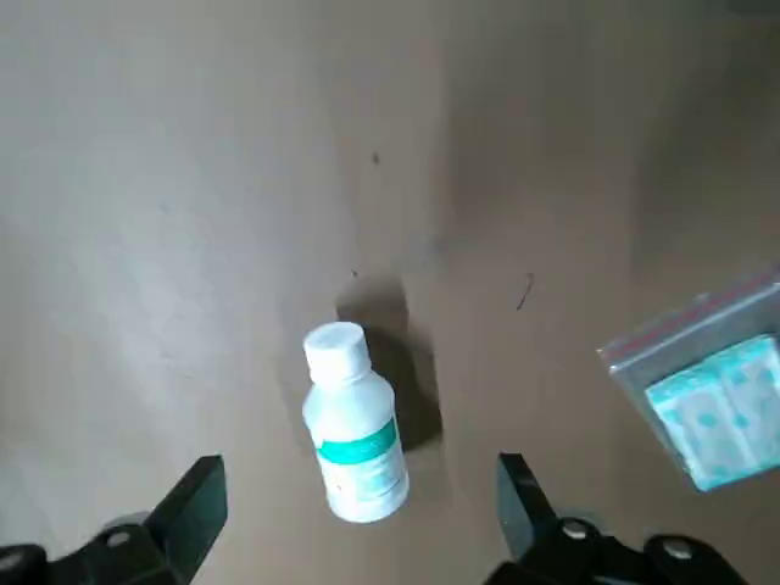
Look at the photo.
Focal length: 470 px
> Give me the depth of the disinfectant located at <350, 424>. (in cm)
22.3 cm.
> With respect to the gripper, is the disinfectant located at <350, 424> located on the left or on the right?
Left.
